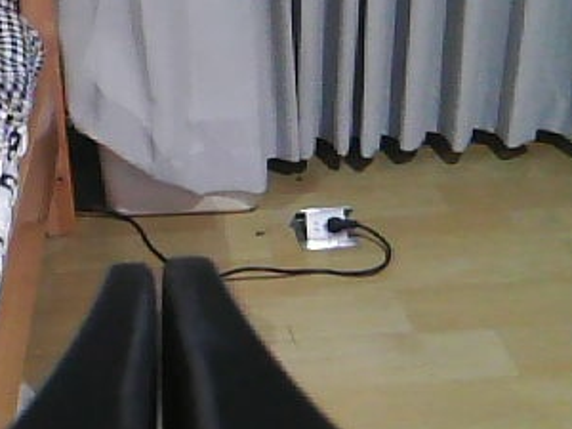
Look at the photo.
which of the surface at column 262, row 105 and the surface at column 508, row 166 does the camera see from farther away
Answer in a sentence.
That would be the surface at column 508, row 166.
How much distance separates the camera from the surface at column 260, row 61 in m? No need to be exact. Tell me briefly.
Maybe 1.9 m.
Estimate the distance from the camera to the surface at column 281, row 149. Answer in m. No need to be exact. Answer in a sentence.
The depth is 2.1 m.
